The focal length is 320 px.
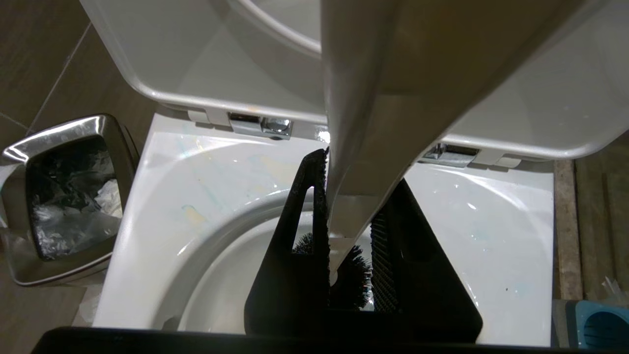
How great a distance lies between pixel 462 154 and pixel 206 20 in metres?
0.238

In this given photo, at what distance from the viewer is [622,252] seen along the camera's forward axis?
2.124 ft

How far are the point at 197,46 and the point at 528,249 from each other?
1.058 feet

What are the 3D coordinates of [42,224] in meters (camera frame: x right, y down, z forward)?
(-0.371, 0.067, 0.426)

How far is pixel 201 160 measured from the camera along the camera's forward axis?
0.307 meters

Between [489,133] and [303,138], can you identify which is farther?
[303,138]

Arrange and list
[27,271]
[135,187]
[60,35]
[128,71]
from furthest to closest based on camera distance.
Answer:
1. [60,35]
2. [27,271]
3. [135,187]
4. [128,71]

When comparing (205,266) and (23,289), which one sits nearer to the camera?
(205,266)

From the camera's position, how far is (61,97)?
1.721 feet

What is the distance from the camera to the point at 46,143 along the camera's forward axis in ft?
1.476

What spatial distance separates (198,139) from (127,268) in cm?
13.3

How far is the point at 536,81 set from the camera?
0.690ft

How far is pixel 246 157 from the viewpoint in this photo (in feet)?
1.013

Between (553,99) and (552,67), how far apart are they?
0.032m

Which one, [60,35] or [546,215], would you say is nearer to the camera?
[546,215]

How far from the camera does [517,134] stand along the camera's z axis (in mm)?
259

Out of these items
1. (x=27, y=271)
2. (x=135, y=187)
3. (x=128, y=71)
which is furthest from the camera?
(x=27, y=271)

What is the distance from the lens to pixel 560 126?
242 mm

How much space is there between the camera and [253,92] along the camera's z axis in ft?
0.865

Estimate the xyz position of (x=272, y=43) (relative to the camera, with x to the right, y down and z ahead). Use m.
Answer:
(-0.029, -0.090, 0.213)

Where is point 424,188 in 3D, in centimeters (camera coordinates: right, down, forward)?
(10.4, 1.1, 29.9)

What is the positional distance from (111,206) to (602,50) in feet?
2.061

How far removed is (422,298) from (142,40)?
0.255 m
